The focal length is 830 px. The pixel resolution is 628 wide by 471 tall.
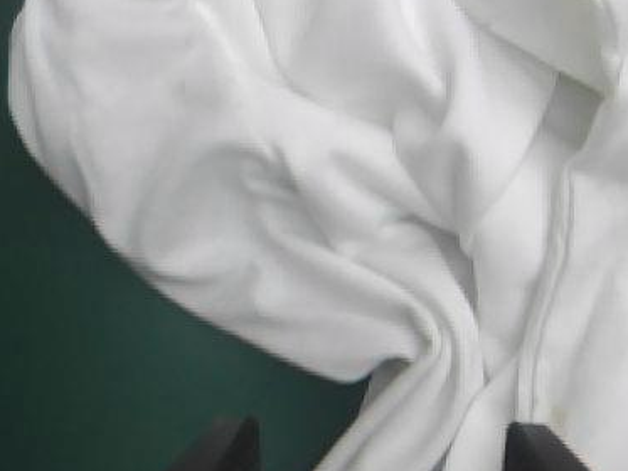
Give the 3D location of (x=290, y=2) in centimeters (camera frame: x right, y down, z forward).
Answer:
(-0.7, -6.8, 24.7)

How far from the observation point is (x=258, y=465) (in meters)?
0.117

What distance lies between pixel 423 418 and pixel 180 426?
0.230 ft

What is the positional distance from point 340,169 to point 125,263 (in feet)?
0.224

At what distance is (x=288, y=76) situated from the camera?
248mm

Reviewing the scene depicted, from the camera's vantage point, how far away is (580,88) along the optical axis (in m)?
0.232

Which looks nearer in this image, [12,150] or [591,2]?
[591,2]

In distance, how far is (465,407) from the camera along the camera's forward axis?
0.221 m

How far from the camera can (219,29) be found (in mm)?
237

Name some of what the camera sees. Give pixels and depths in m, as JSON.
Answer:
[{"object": "T-shirt", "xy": [391, 234], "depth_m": 0.240}]

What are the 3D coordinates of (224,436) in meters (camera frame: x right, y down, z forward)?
(-0.012, 0.027, 0.110)

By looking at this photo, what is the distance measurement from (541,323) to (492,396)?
23 mm

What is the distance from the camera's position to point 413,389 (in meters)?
0.227

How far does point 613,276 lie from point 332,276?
77 millimetres

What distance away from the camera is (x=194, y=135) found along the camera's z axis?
0.243 m

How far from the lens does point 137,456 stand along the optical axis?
0.242 meters
